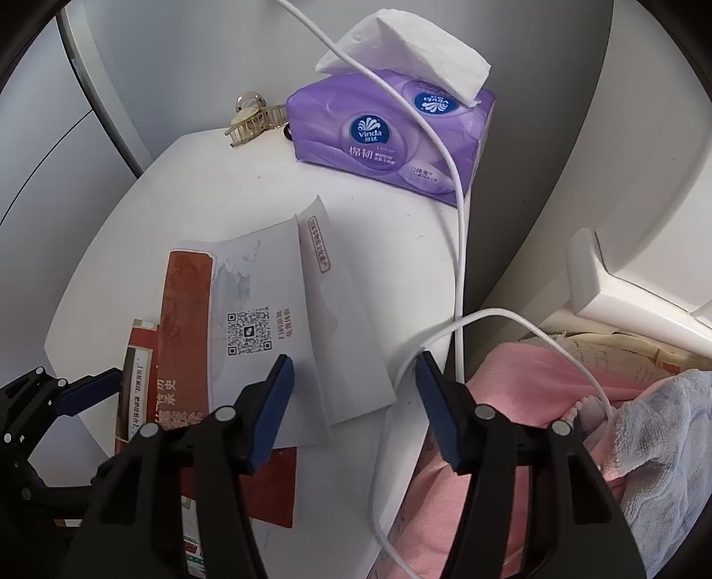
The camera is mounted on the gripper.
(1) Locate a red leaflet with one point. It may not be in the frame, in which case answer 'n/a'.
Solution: (183, 356)
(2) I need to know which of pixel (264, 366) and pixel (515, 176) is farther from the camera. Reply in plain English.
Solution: The more distant is pixel (515, 176).
